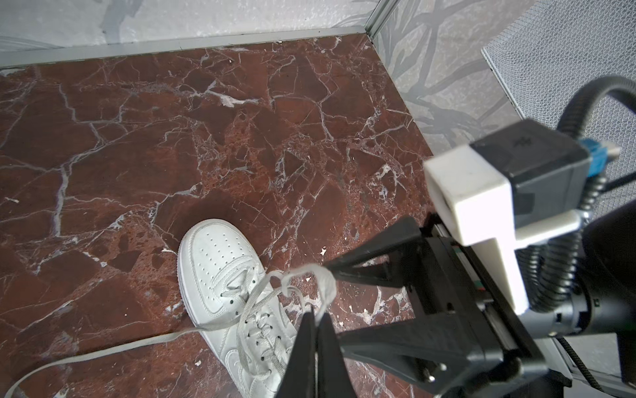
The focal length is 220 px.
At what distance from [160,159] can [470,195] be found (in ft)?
1.22

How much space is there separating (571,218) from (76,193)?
0.43 meters

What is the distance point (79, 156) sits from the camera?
0.28 metres

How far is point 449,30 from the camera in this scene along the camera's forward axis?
0.53 metres

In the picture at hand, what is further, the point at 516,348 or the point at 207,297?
the point at 207,297

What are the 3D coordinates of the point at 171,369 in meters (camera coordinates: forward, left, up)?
(0.265, 0.174, -0.191)

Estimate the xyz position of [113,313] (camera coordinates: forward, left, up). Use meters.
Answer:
(0.257, 0.235, -0.125)

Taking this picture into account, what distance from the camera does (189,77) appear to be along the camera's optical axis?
0.37 m

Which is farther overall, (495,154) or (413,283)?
(413,283)

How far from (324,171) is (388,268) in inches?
10.35

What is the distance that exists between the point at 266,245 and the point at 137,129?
241 mm

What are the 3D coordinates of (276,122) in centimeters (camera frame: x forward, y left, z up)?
(41.6, 7.5, 13.1)

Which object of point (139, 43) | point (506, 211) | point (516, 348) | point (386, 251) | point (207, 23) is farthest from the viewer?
point (207, 23)

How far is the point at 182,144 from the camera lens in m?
0.34

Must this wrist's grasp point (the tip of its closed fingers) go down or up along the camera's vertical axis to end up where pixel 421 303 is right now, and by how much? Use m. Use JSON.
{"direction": "down", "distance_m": 0.025}

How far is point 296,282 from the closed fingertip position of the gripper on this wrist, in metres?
0.27

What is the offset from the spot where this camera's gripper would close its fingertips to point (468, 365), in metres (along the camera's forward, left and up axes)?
(0.015, -0.075, -0.026)

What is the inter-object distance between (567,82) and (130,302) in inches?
27.47

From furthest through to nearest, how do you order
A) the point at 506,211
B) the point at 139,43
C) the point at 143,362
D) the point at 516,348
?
the point at 139,43
the point at 143,362
the point at 516,348
the point at 506,211

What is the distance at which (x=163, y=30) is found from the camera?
0.38 metres

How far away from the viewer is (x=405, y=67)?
2.078ft

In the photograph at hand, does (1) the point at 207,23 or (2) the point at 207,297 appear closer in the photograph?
(2) the point at 207,297

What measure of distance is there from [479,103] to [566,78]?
0.597ft

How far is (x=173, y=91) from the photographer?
35.3 centimetres

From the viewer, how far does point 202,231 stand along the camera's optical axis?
0.27m

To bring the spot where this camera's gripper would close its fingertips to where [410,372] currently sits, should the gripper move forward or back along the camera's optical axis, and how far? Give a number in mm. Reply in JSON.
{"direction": "forward", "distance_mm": 48}

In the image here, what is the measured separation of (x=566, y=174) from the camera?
7.5cm
